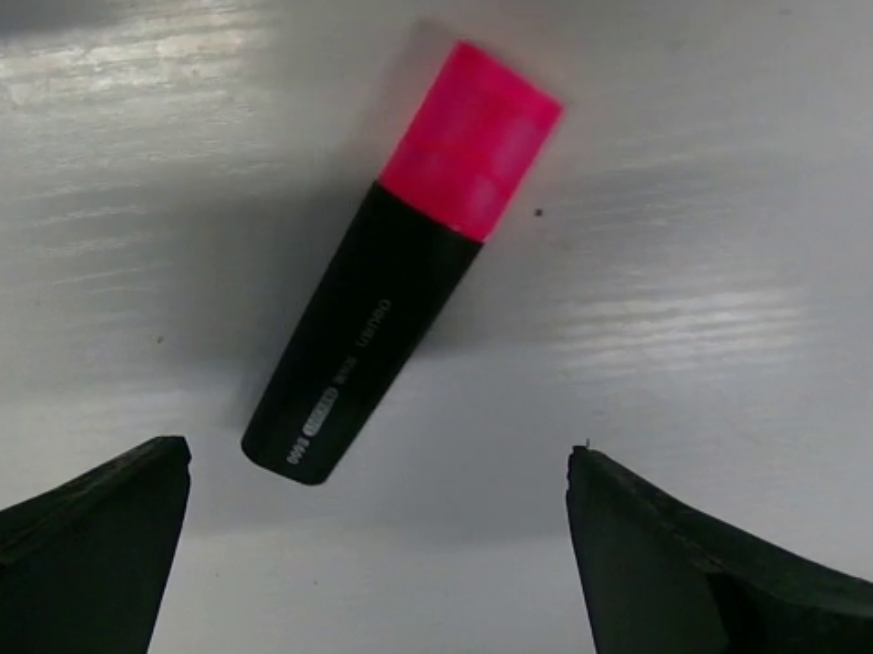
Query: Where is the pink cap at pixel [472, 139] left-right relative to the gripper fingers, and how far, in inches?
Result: Looks like 0.8 inches to the right.
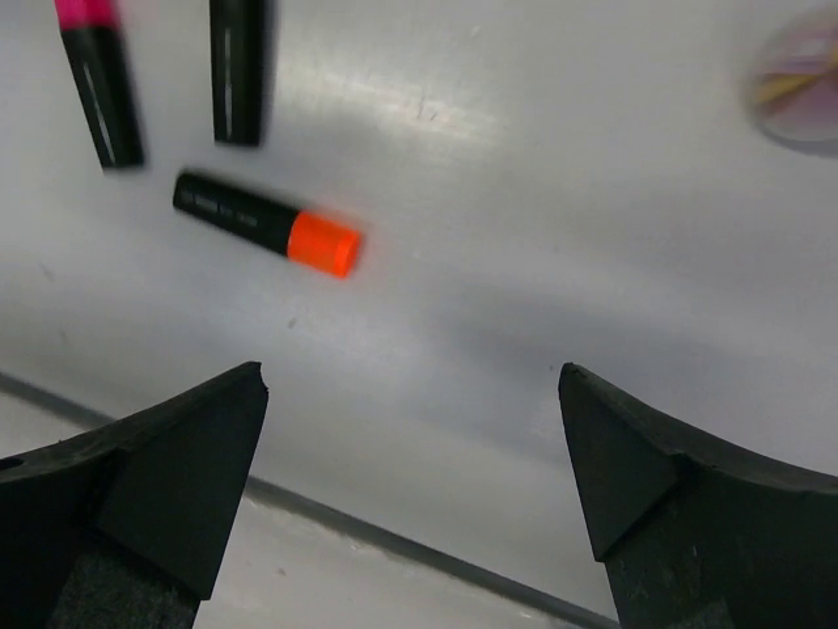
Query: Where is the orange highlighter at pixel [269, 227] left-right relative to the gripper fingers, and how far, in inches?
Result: Looks like 3.1 inches to the left.
